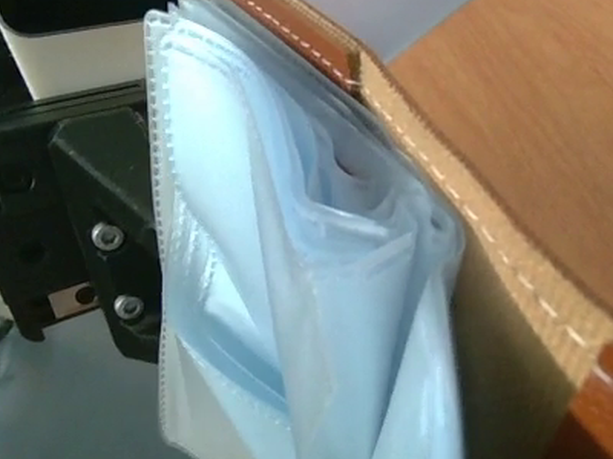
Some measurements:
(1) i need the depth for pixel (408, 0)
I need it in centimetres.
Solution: The depth is 62.7 cm.
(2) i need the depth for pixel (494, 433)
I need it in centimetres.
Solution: The depth is 7.0 cm.
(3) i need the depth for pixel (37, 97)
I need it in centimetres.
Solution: The depth is 15.6 cm.
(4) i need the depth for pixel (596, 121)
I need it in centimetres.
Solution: The depth is 38.0 cm.
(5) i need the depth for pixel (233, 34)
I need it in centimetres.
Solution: The depth is 8.9 cm.
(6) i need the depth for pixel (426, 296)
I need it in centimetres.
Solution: The depth is 6.9 cm.
